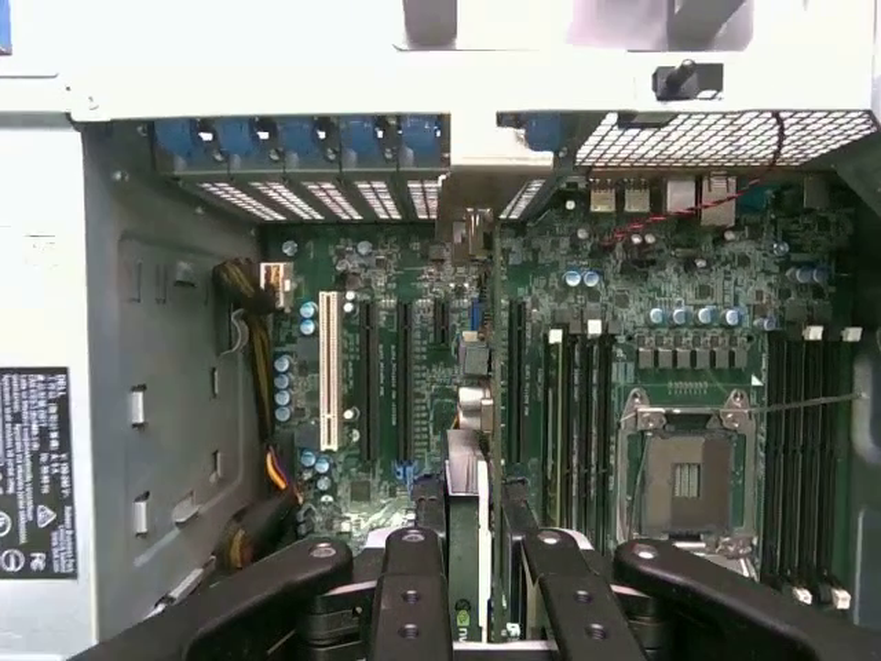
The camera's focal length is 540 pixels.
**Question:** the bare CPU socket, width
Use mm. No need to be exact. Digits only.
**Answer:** 76

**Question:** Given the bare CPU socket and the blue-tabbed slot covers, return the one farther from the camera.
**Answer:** bare CPU socket

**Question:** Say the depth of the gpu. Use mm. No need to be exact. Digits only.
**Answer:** 145

